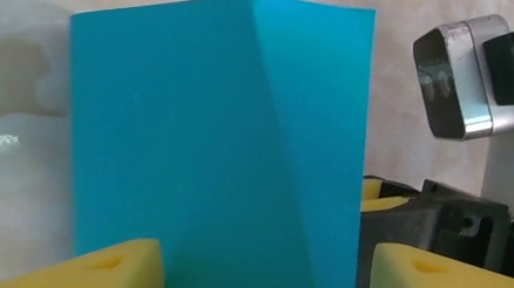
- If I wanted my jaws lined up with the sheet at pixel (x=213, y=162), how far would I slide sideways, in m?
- 0.011 m to the left.
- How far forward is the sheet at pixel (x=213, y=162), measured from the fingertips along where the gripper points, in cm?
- Roughly 1.2 cm ahead of the tips.
